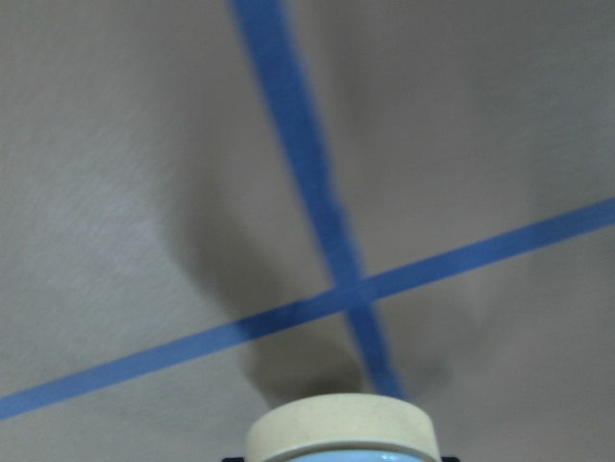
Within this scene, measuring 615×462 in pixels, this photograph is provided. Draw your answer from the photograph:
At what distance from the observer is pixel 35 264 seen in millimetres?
133

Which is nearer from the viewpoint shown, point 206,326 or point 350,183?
point 350,183

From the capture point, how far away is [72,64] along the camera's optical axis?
0.333 feet

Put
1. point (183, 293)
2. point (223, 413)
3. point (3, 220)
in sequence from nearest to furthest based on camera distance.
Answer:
1. point (3, 220)
2. point (183, 293)
3. point (223, 413)

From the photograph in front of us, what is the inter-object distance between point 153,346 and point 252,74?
10.2cm

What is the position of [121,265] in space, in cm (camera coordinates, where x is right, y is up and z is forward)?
(-5.7, -1.0, 13.6)

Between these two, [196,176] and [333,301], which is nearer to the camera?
[196,176]

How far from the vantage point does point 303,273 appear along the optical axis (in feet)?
0.47

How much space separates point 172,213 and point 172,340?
5.4 centimetres

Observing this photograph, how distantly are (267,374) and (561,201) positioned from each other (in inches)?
4.63

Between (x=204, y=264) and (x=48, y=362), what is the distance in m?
0.07

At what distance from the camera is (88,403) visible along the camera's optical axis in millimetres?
172

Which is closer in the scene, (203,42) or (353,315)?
(203,42)

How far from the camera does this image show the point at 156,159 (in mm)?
115

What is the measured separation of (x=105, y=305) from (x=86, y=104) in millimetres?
68

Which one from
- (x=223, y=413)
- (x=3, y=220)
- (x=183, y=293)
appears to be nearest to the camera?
(x=3, y=220)

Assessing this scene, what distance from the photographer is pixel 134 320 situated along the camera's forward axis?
0.15 m

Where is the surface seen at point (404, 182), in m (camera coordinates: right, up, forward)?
(0.027, 0.014, 0.127)

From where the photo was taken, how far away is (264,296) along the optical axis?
148 mm

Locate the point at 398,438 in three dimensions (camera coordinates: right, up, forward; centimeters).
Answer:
(2.4, -5.4, 11.7)

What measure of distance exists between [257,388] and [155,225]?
0.08 meters

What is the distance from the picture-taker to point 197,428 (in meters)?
0.19

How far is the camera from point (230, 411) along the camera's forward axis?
182mm
